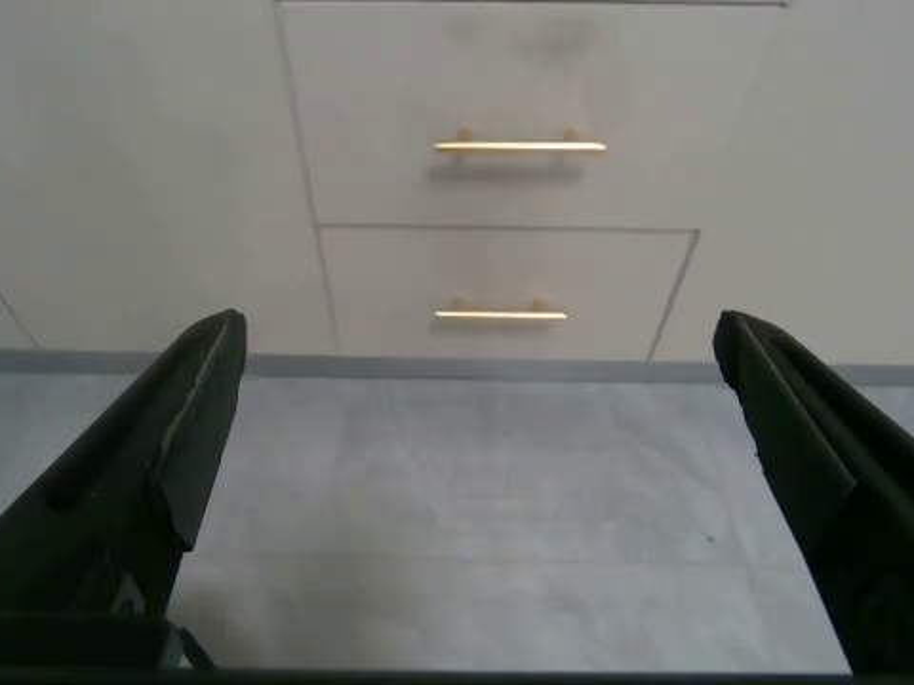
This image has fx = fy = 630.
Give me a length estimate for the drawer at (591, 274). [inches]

16.0in.

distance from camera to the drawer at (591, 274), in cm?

72.5cm.

